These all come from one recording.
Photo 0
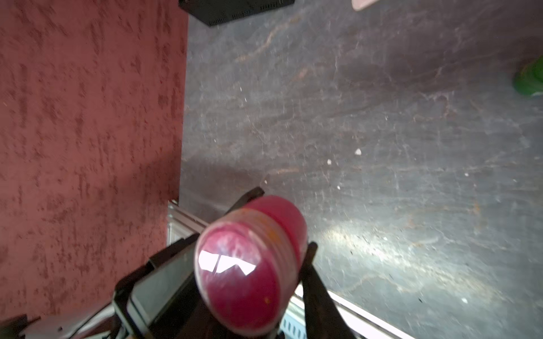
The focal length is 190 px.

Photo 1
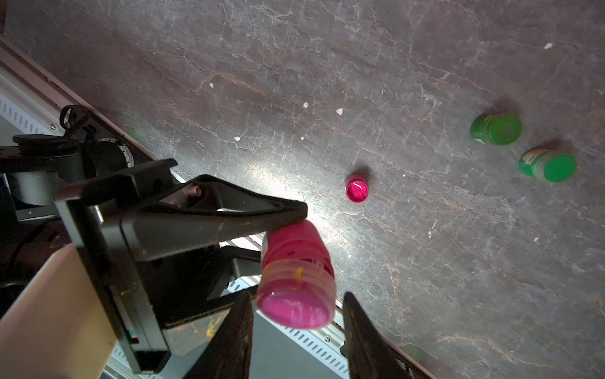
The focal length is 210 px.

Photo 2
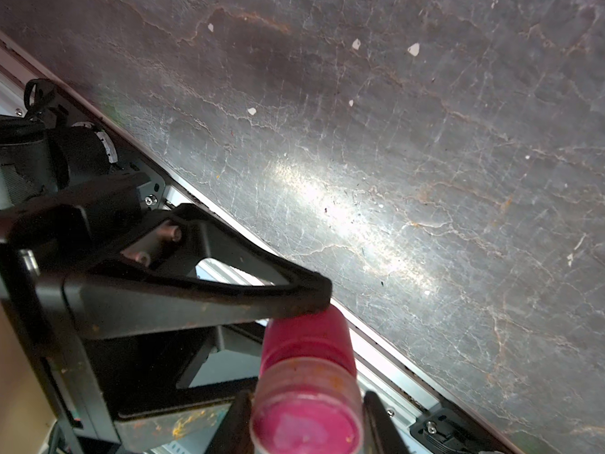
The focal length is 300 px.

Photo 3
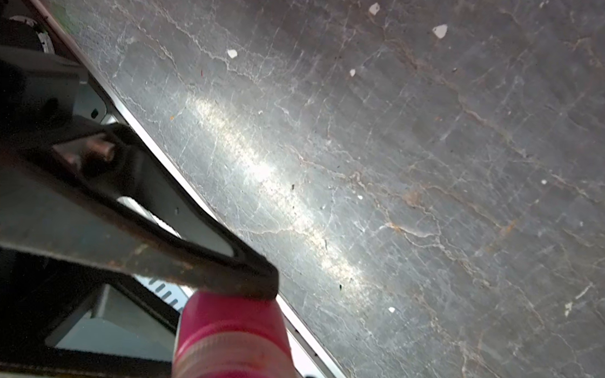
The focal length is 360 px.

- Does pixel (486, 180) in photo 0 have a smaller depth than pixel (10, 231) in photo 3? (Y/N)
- N
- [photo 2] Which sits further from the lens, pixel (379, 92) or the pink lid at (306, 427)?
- pixel (379, 92)
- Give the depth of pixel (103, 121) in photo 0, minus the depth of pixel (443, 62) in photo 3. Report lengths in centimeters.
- 19.4 cm
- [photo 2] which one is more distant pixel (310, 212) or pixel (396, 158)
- pixel (310, 212)
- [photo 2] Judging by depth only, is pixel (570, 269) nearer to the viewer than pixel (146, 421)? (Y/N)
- N
